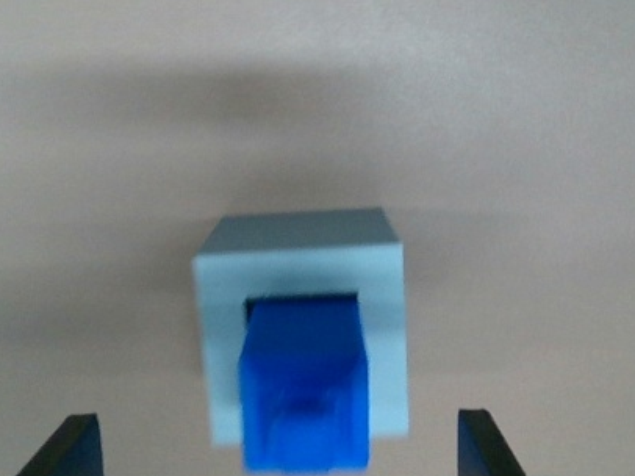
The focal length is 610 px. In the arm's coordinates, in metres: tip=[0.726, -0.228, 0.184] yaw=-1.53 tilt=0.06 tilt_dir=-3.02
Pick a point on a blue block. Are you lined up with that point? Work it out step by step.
Blue block: pixel (304, 362)
Going straight down, the gripper lands at: (300, 275)
Offset right in the image ≈ 0.003 m
Offset up in the image ≈ -0.014 m
Image right, in the arm's axes = (cos(yaw), sin(yaw)) = (cos(-1.53), sin(-1.53)) = (0.041, -0.999)
Image up, in the arm's axes = (-sin(yaw), cos(yaw)) = (0.999, 0.041)
Move = offset right × image right + offset up × image up = 0.003 × (0.041, -0.999) + (-0.014) × (0.999, 0.041) = (-0.014, -0.004) m
Target = tip + move = (0.726, -0.228) + (-0.014, -0.004) = (0.712, -0.232) m
Distance to move = √((-0.014)² + (-0.004)²) = 0.015 m
Lined up (within 0.02 m)? 0.015 < 0.02, so yes
